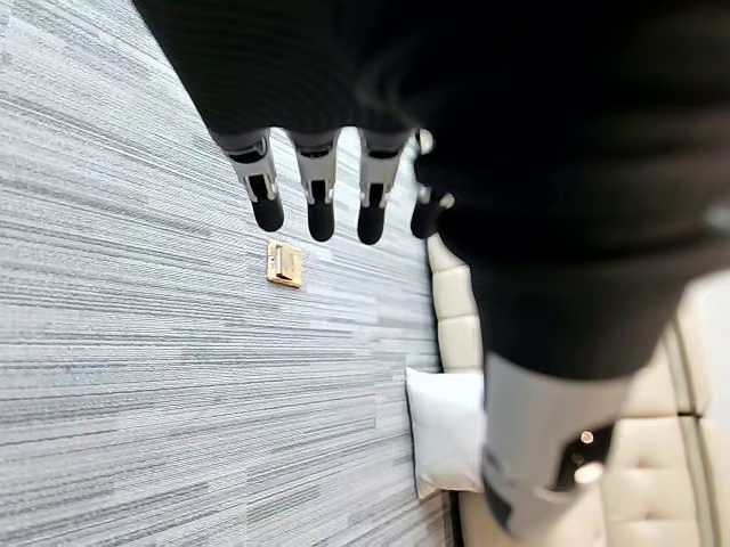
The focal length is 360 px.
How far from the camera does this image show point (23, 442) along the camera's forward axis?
0.48 meters

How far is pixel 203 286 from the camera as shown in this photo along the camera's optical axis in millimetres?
716

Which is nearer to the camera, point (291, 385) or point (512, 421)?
point (512, 421)

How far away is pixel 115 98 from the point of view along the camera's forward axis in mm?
642

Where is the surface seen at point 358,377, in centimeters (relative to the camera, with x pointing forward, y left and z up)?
(103.1, 3.8, -24.3)

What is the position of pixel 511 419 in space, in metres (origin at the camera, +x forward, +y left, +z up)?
(0.073, -0.028, -0.026)

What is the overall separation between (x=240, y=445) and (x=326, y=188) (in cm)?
71.8

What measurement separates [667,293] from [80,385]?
0.70m

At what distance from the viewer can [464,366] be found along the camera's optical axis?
4.344ft

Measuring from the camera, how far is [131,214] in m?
0.64

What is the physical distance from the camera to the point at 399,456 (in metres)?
1.12

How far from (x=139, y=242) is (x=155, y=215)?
6.0cm

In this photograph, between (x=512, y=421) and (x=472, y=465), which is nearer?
(x=512, y=421)

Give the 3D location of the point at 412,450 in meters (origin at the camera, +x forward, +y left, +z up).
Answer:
(1.179, -0.134, -0.518)

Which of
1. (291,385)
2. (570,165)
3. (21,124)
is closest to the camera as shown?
(570,165)

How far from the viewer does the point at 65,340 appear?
53.8cm

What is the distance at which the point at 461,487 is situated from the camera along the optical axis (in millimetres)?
1125

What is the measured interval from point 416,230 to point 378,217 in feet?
0.06

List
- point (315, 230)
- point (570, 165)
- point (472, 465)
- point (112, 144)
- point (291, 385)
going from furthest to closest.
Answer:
point (472, 465)
point (291, 385)
point (112, 144)
point (315, 230)
point (570, 165)

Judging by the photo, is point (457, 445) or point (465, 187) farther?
point (457, 445)

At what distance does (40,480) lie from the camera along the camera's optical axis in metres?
0.49

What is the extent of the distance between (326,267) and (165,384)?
49.4 cm

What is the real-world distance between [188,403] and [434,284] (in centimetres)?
102.2
